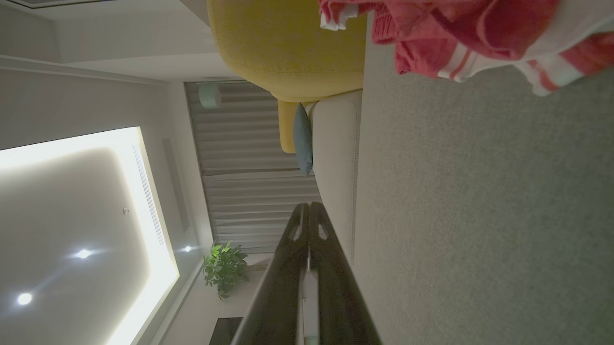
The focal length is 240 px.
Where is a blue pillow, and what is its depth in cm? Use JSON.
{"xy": [301, 133], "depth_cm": 179.2}
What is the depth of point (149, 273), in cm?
291.7
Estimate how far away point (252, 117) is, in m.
3.709
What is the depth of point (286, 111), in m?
2.833
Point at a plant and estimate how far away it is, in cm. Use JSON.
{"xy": [224, 265], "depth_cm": 362.5}
